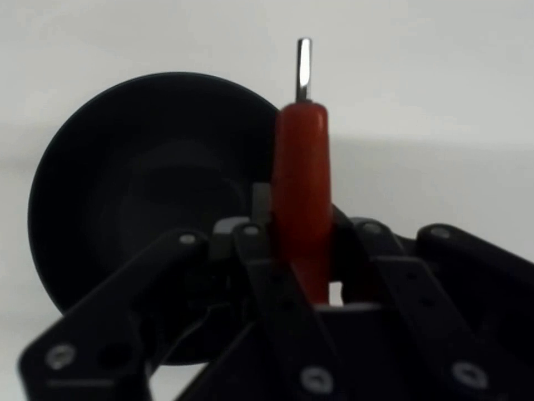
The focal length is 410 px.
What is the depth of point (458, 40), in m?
0.38
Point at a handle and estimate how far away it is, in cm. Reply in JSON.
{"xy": [301, 166], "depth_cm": 13.7}
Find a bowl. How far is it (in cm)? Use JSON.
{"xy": [87, 166], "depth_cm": 30.0}
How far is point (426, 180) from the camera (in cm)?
34.9
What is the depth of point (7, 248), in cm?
33.7
